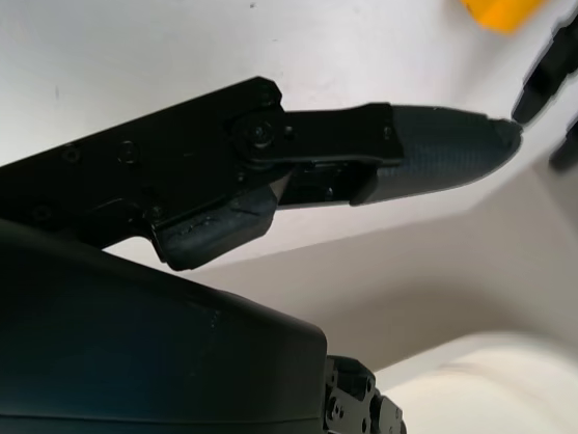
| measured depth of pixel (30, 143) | 32.2 cm |
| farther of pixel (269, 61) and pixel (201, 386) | Pixel (269, 61) |
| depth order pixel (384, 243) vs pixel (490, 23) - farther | Pixel (384, 243) |
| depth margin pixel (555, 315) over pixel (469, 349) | 19.7 cm |
